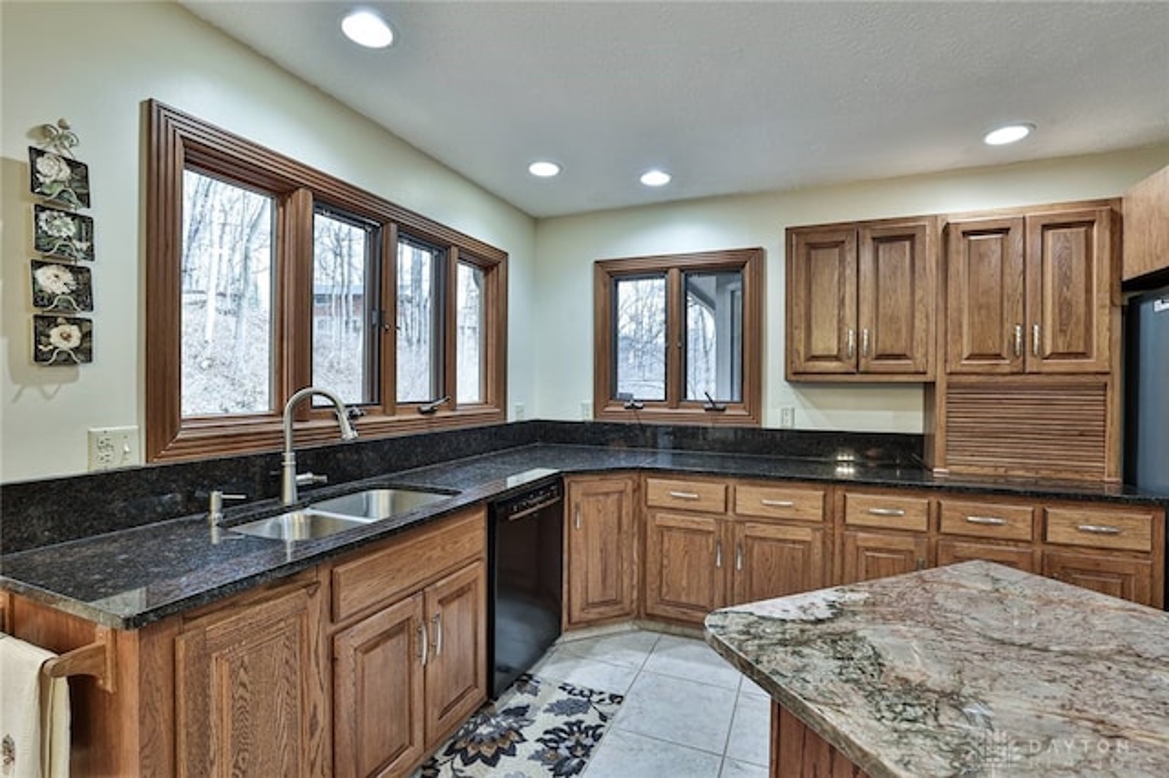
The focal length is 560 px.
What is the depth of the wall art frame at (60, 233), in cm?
144.9
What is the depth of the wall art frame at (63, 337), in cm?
146.0
